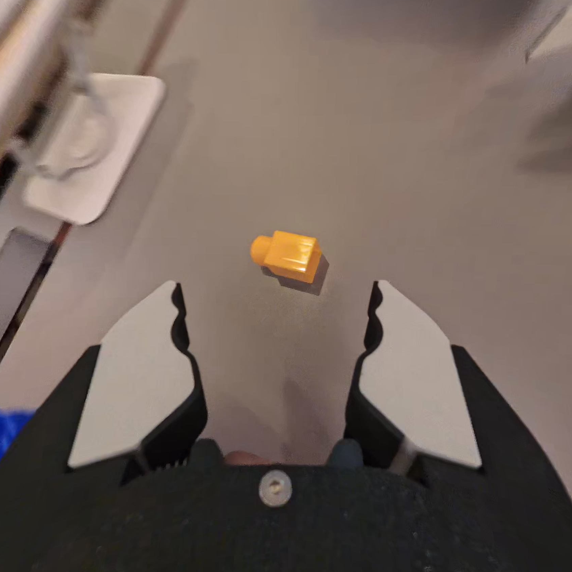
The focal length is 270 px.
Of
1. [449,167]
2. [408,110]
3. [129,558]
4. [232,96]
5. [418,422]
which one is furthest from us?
[232,96]

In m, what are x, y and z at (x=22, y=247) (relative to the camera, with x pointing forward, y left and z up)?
(0.374, 0.367, 0.051)

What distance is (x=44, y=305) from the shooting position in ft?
1.094

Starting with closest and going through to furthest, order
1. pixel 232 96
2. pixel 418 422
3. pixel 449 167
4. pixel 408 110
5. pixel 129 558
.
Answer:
1. pixel 129 558
2. pixel 418 422
3. pixel 449 167
4. pixel 408 110
5. pixel 232 96

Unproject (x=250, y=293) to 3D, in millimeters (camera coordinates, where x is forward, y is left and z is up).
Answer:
(264, 35, -9)

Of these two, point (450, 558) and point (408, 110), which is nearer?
point (450, 558)

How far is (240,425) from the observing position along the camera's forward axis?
231mm

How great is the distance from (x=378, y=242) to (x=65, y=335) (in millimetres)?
361

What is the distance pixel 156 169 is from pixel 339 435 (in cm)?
35.7

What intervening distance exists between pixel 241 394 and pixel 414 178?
0.812 ft

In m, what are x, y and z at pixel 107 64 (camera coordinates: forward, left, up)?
(0.429, 0.274, 0.335)

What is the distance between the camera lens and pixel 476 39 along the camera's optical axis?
10.71 inches

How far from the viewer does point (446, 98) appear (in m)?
0.264

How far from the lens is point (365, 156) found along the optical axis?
271 millimetres

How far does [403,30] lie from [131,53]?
0.381 m

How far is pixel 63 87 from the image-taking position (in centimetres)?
44.7

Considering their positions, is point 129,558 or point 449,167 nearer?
point 129,558

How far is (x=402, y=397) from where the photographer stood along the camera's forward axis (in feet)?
0.226

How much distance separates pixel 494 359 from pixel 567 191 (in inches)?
5.55

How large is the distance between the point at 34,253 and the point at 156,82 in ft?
0.930

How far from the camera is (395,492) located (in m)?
0.047

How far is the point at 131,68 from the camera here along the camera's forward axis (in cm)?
41.1

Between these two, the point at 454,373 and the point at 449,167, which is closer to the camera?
the point at 454,373
